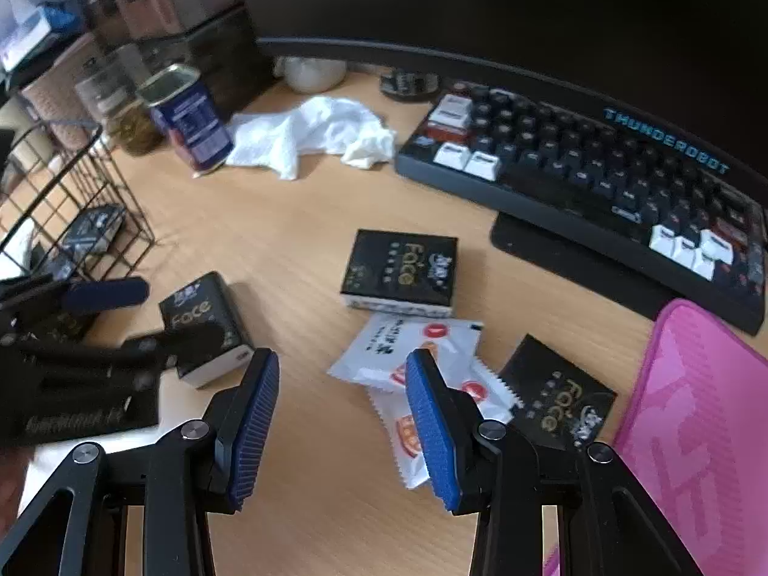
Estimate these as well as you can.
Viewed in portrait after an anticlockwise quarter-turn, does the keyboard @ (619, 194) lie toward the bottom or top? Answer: top
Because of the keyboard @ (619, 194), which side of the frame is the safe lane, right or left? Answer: left
